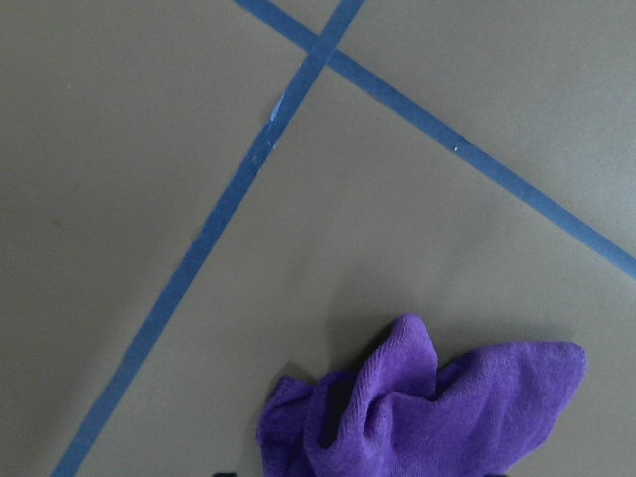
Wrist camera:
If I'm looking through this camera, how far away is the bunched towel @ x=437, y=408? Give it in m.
0.210
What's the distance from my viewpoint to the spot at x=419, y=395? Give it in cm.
22.7
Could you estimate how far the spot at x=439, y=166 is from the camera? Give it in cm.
24.7
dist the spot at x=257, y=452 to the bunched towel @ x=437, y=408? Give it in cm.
10.0
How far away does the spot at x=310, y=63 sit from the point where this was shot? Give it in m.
0.229
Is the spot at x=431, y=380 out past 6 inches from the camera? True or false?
True.
